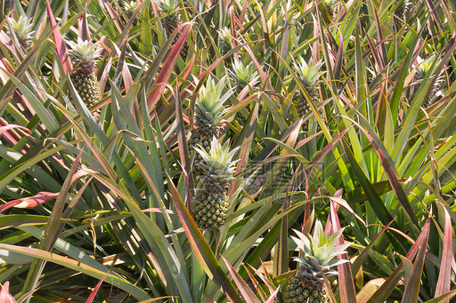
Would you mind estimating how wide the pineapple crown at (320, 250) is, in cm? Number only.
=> 12.3
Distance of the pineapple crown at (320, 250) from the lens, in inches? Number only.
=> 53.4
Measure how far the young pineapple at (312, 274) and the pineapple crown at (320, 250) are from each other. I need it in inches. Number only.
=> 2.6
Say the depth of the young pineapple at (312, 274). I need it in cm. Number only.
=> 137.9
